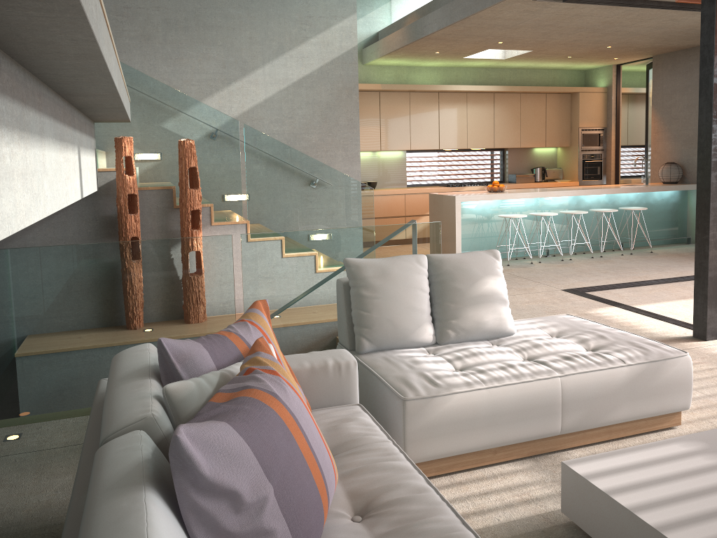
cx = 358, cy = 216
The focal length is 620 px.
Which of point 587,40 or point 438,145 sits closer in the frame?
point 587,40

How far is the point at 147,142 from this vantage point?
550 centimetres

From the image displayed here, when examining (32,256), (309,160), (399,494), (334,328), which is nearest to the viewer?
(399,494)

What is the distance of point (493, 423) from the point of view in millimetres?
2743

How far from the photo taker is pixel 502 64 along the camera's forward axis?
10520mm

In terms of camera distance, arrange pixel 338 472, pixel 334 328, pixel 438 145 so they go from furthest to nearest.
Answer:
pixel 438 145, pixel 334 328, pixel 338 472

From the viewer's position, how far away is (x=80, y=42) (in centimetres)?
183

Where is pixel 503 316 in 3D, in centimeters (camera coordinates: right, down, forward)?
(81, 56, 345)

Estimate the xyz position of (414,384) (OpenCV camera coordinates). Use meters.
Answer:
(0.25, 0.74, 2.73)

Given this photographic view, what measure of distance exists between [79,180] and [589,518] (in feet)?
11.0

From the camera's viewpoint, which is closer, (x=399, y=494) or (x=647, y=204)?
(x=399, y=494)

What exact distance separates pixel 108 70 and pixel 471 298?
2.14 meters

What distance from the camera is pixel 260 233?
3.74 m

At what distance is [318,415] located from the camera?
8.00 feet

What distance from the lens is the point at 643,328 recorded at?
4.94 m

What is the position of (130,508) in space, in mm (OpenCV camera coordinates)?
(-436, 558, 1182)

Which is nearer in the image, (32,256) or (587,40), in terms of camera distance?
(32,256)

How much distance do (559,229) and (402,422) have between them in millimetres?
6715

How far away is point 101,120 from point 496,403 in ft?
12.9

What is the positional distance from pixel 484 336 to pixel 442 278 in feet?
1.30

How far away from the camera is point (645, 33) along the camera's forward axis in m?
8.15

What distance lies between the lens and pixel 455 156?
11071 mm

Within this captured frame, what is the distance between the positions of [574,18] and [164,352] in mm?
6634
